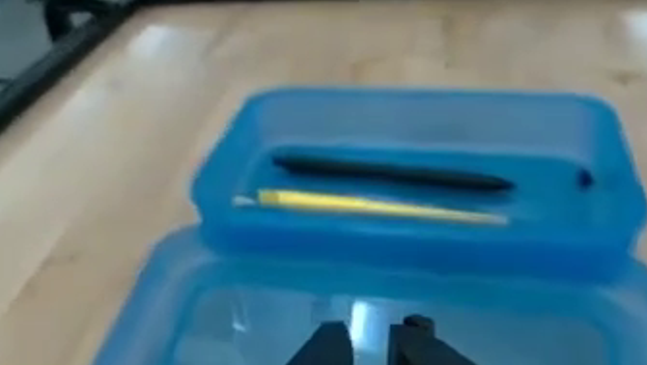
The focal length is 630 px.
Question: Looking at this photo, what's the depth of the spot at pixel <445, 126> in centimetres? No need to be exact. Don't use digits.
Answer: forty centimetres

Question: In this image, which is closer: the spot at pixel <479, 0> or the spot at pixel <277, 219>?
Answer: the spot at pixel <277, 219>

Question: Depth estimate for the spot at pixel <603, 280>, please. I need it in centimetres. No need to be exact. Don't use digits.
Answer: twenty-seven centimetres

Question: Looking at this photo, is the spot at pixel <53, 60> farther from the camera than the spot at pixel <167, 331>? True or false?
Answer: true

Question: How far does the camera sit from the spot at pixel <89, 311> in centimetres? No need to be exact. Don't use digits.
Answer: thirty centimetres

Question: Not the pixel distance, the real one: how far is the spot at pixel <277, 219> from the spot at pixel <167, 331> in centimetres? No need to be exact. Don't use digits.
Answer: seven centimetres

